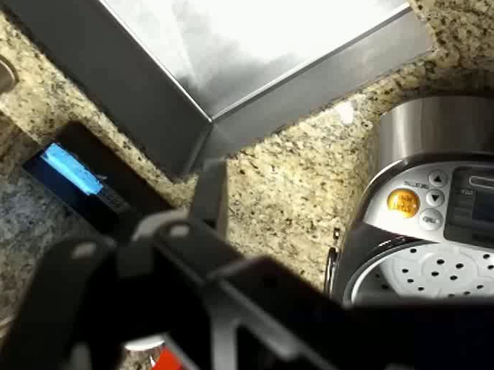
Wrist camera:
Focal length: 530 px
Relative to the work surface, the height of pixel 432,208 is 6 inches.
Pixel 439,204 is 6 inches above the work surface.
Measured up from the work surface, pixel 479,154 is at 5 inches.
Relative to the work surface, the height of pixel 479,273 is 4 inches.
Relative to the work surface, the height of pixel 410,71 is 0 inches.
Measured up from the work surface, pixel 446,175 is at 5 inches.
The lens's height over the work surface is 19 inches.
